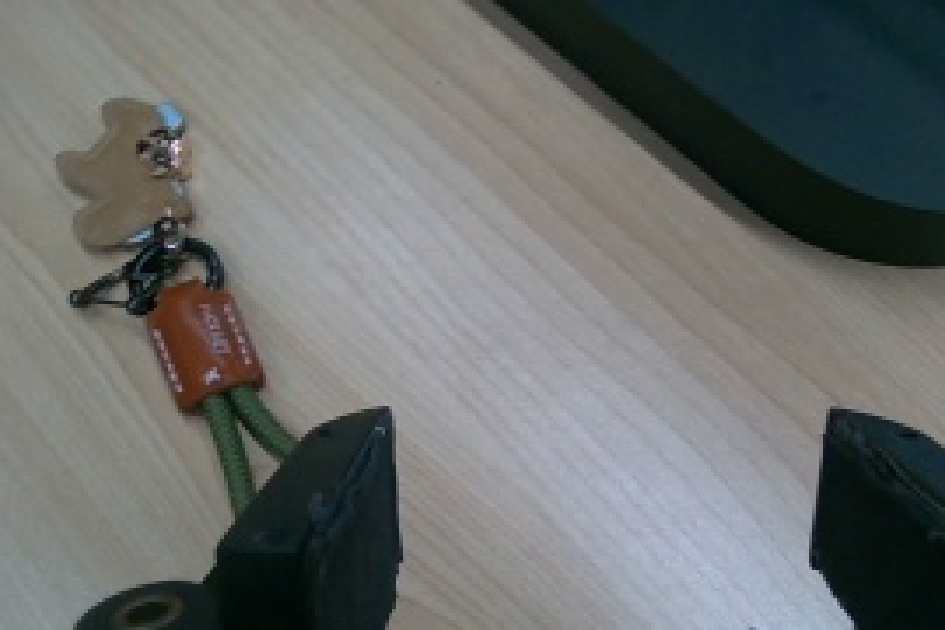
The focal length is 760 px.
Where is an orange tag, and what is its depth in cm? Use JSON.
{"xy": [201, 344], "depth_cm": 21.4}
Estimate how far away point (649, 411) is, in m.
0.22
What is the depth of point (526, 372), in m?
0.23
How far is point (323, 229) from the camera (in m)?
0.24
